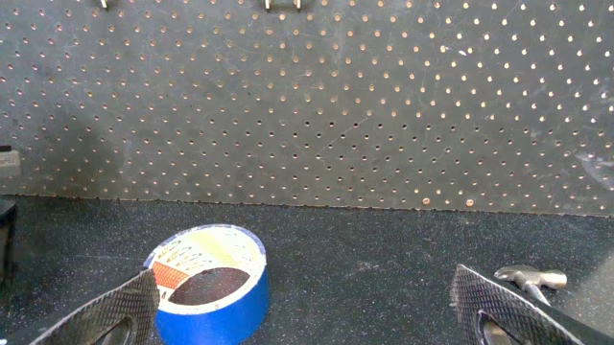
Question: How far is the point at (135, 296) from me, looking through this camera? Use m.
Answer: 0.084 m

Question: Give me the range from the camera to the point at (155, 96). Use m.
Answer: 0.331 m

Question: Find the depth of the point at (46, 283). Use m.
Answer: 0.280 m

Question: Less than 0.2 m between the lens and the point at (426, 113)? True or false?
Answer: False

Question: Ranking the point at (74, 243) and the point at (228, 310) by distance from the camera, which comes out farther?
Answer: The point at (74, 243)

